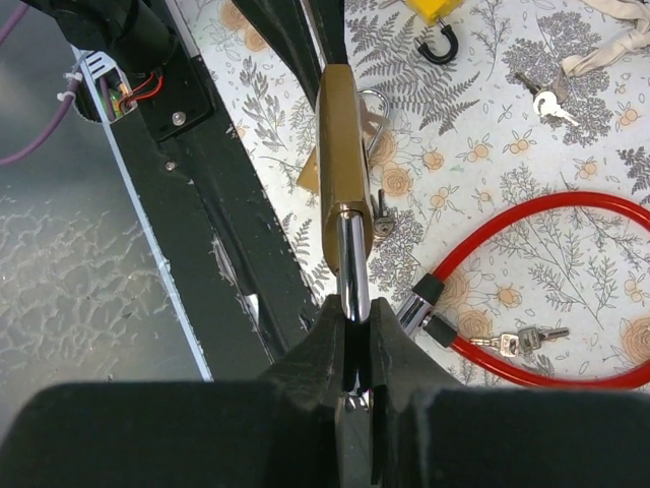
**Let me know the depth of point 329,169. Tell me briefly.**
Maybe 132 mm.

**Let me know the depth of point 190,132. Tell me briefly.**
Maybe 465 mm.

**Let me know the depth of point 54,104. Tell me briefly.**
Maybe 512 mm.

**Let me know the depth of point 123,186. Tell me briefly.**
Maybe 473 mm.

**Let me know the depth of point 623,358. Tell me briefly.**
Maybe 335 mm.

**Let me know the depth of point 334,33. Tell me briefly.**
Maybe 153 mm.

